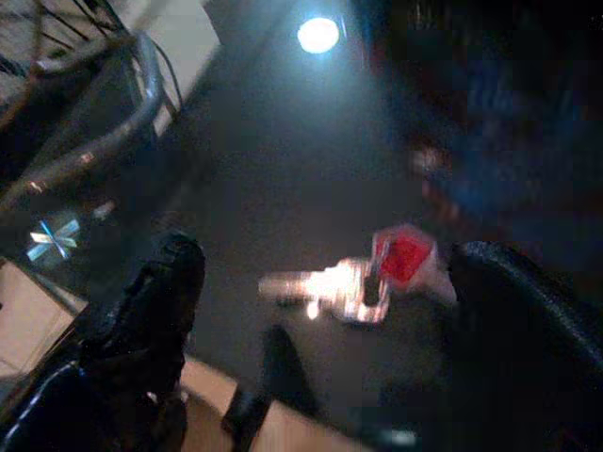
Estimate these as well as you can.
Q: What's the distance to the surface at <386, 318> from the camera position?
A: around 5.0 inches
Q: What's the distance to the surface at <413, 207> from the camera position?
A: around 5.7 inches
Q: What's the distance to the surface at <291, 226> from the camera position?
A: around 6.1 inches
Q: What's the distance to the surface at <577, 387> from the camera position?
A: around 2.4 inches
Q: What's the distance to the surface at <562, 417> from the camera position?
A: around 2.6 inches
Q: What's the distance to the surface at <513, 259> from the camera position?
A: around 3.3 inches
